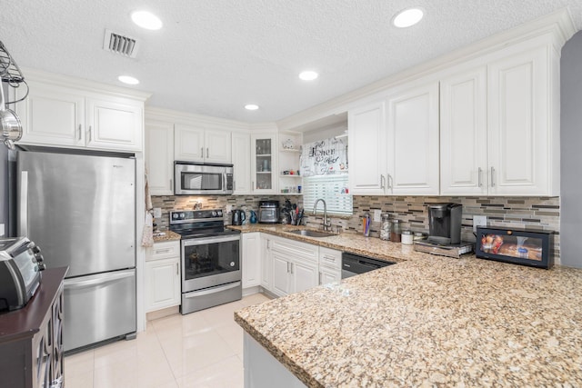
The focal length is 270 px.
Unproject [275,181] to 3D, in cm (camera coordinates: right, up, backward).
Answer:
(-21, 18, -387)

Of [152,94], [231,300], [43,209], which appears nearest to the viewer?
[43,209]

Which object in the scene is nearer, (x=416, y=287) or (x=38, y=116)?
(x=416, y=287)

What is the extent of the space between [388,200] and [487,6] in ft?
5.57

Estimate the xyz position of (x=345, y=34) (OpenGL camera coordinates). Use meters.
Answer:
(0.34, 0.99, -1.70)

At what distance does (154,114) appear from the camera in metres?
3.16

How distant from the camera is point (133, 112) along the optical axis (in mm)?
2631

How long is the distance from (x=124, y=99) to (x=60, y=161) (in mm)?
780

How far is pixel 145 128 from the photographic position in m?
3.11

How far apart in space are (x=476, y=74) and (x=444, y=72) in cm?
23

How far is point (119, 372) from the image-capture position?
2082 mm

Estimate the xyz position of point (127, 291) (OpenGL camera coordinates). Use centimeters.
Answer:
(-152, -90, -255)

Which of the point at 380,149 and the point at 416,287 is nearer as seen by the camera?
the point at 416,287

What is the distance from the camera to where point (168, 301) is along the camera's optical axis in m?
2.93

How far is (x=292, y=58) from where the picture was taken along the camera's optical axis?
2.00 m

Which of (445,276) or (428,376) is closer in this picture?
(428,376)

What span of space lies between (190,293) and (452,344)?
2822mm

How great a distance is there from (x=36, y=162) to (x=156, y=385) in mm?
1908

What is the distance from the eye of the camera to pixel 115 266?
247cm

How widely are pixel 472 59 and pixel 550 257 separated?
54.5 inches

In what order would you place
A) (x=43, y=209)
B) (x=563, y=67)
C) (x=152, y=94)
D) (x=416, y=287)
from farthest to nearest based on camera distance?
1. (x=152, y=94)
2. (x=43, y=209)
3. (x=563, y=67)
4. (x=416, y=287)

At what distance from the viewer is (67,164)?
224 centimetres

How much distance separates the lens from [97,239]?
7.79 feet
